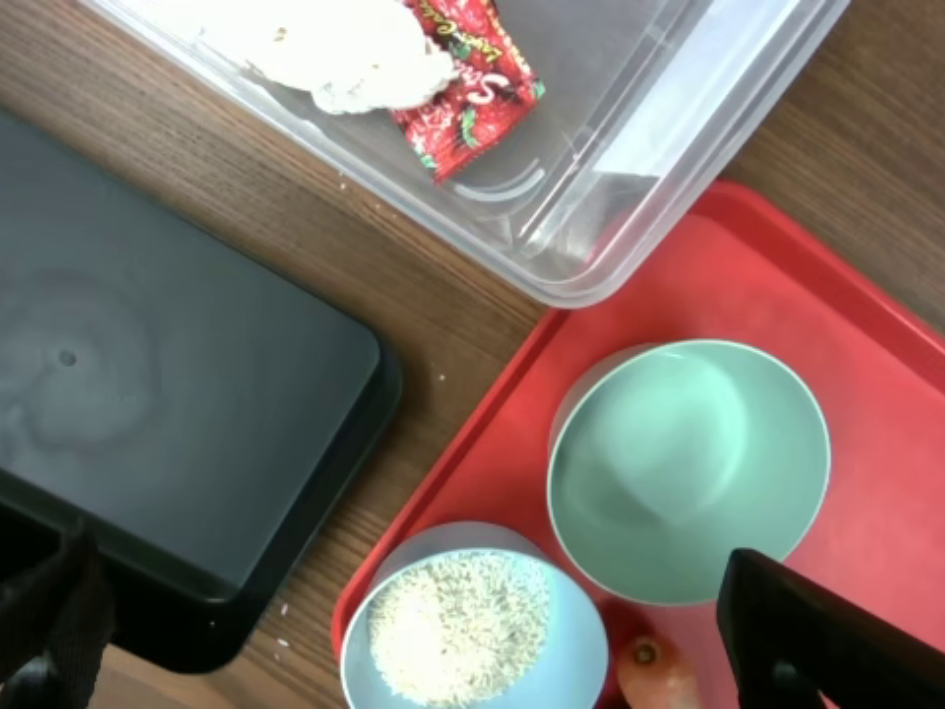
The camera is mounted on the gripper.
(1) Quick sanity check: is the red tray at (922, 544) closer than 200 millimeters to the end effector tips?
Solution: No.
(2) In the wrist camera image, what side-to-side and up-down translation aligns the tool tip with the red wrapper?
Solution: Right 28 millimeters and up 52 millimeters.
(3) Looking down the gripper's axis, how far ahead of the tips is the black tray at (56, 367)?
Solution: 190 millimeters.
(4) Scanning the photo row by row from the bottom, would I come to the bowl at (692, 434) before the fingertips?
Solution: No.
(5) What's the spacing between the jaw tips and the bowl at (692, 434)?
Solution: 253 millimeters.
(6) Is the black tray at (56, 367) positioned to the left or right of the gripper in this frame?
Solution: Left.
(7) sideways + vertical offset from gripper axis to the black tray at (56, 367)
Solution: Left 165 millimeters and down 61 millimeters.
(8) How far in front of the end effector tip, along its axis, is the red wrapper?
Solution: 198 millimeters.
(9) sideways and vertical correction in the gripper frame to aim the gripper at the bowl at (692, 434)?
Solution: Right 135 millimeters and down 98 millimeters.
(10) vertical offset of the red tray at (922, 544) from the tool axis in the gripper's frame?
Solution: Down 162 millimeters.
